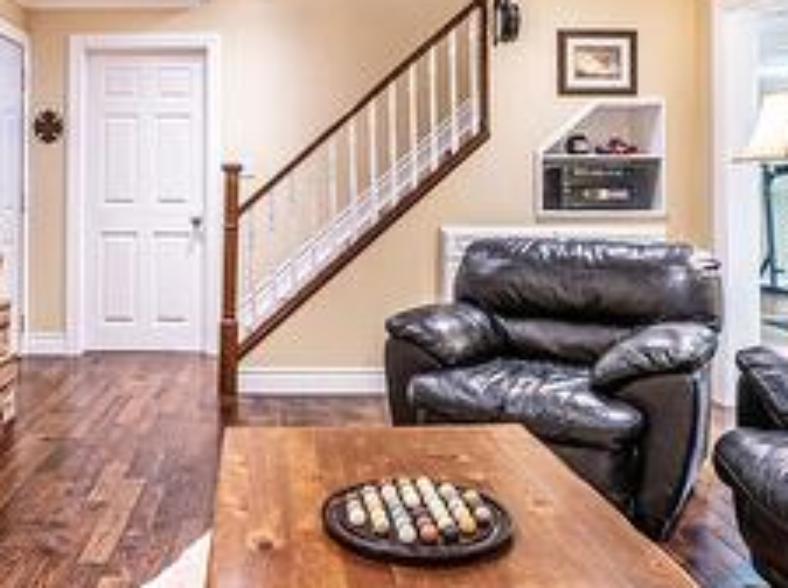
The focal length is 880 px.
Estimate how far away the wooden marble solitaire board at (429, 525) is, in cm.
170.7
